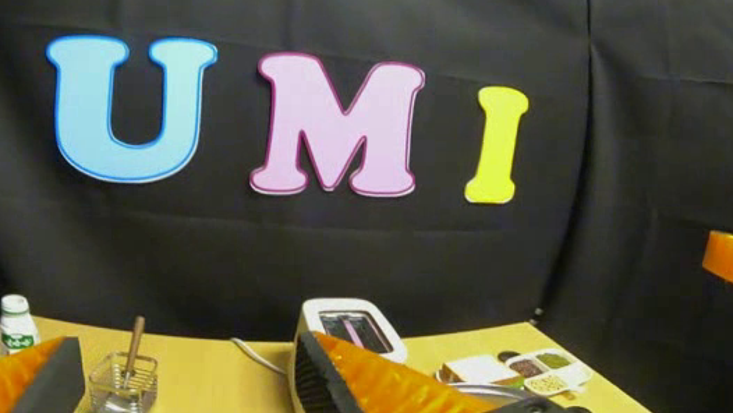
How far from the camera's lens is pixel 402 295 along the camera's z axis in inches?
42.18

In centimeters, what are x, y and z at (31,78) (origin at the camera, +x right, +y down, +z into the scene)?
(-62.7, -26.9, 65.3)

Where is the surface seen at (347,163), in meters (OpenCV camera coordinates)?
(-0.039, -0.099, 0.943)

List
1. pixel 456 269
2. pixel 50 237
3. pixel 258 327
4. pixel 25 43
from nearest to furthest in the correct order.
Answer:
pixel 25 43, pixel 50 237, pixel 258 327, pixel 456 269

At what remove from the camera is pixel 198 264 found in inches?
34.88

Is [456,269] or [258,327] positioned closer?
[258,327]

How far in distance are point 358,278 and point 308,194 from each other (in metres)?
0.25

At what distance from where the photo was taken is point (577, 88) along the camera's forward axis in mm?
1155

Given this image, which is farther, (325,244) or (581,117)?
(581,117)

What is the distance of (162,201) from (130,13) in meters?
0.43

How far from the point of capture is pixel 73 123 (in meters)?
0.71

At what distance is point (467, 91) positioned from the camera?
101.1 cm

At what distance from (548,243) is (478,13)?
2.328ft

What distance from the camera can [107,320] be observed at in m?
0.84

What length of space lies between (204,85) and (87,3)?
1.004 ft

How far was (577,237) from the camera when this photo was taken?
3.921 ft

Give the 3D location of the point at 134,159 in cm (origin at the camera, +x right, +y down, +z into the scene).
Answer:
(-44.2, -9.7, 78.0)

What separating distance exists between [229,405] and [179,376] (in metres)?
0.12

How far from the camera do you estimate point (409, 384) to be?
0.12 metres

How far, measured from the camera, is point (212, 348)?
0.81 meters

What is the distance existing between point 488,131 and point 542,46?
1.073 feet

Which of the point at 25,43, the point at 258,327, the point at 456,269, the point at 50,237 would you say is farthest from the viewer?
the point at 456,269

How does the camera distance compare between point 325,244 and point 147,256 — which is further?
point 325,244
